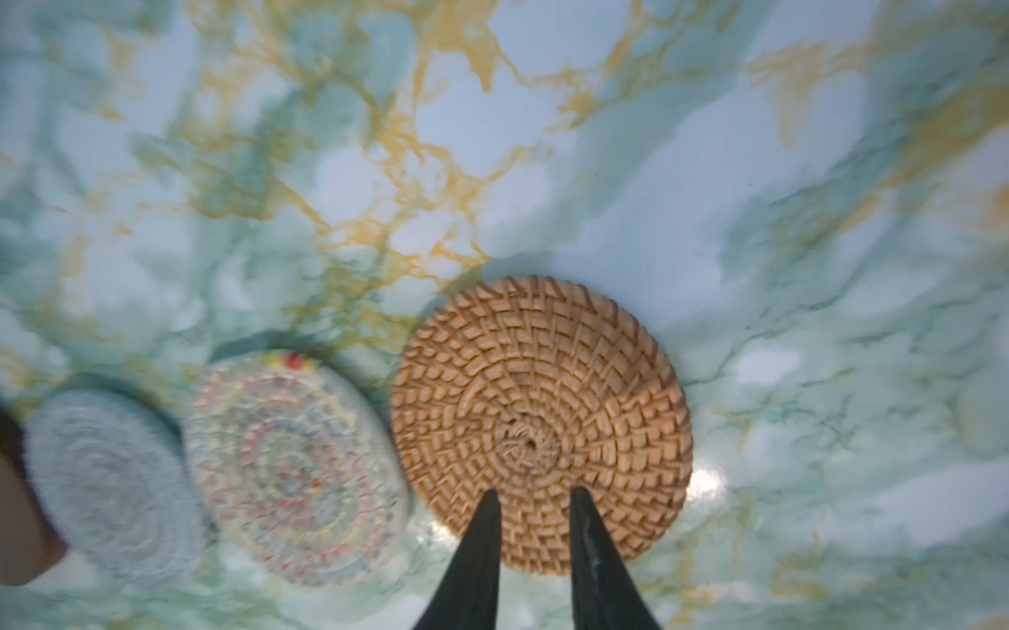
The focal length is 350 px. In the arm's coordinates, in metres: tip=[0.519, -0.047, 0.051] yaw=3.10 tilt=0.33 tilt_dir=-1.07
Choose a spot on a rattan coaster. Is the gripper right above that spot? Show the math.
Rattan coaster: pixel (537, 395)
Spot straight below the gripper: (525, 509)
Error right in the picture ~ -0.001 m
Error up in the picture ~ 0.020 m
Picture right, in the arm's axes = (cos(yaw), sin(yaw)) = (cos(3.10), sin(3.10)) = (-0.999, 0.042)
Picture up, in the arm's axes = (-sin(yaw), cos(yaw)) = (-0.042, -0.999)
Move = error right * picture right + error up * picture up = -0.001 * (-0.999, 0.042) + 0.020 * (-0.042, -0.999) = (0.000, -0.020) m
Goal = tip + move = (0.519, -0.047) + (0.000, -0.020) = (0.519, -0.067) m
Length of the move = sqrt(0.000**2 + (-0.020)**2) = 0.02000 m
Lined up (within 0.02 m)? 0.02000 >= 0.02, so no
